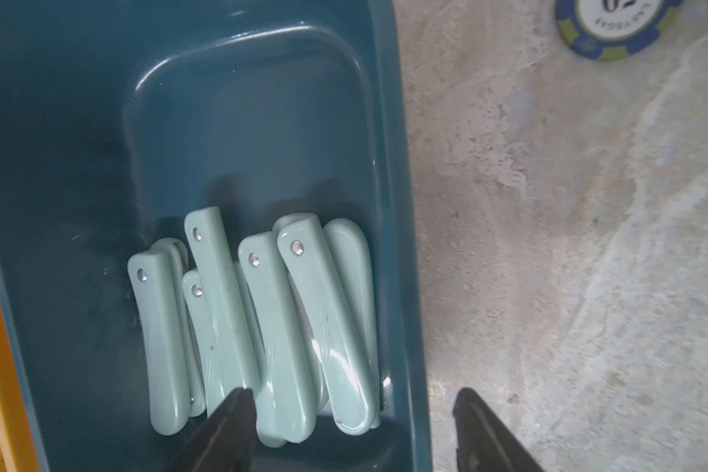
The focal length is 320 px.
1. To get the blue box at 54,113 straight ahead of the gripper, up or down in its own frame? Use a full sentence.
In the end effector's frame, pointing straight at the blue box at 54,113 requires the gripper to move up.
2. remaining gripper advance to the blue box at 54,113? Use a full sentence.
Along where the gripper points, the separation between its tips and the blue box at 54,113 is 9.5 centimetres.
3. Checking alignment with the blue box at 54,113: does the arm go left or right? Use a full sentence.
The side of the gripper that the blue box at 54,113 is on is the left.
